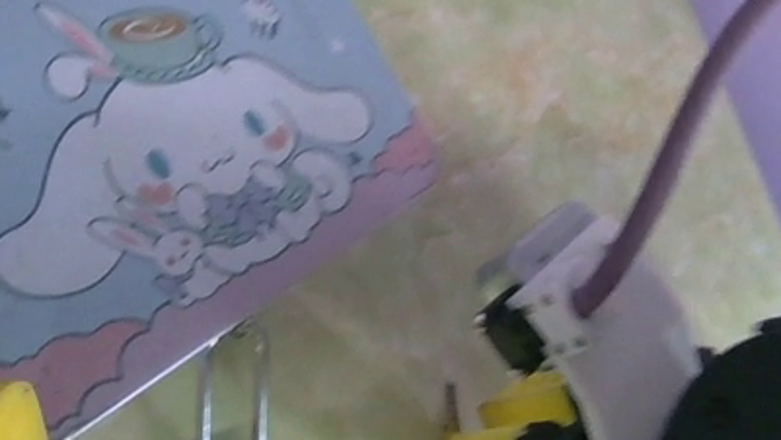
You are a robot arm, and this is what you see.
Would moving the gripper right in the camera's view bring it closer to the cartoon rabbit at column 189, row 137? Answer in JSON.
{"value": "no"}
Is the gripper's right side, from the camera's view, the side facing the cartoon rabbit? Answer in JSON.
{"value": "no"}
